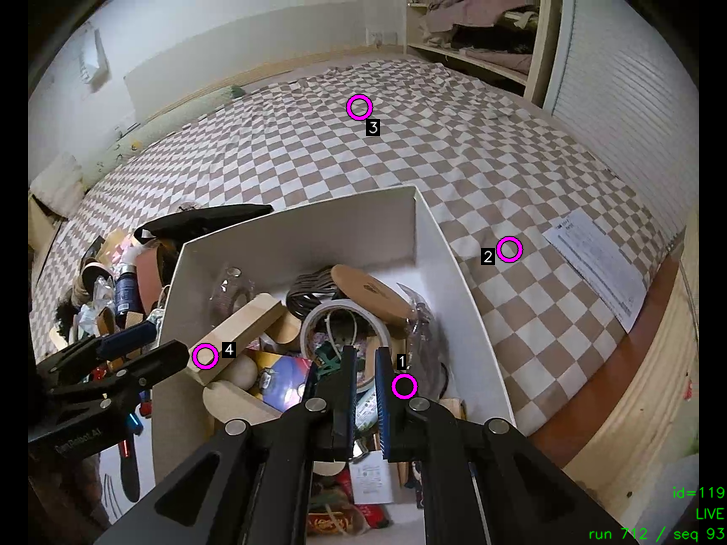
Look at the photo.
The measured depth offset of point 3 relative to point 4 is 41 cm.
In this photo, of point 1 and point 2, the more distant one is point 2.
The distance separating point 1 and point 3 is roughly 74 cm.
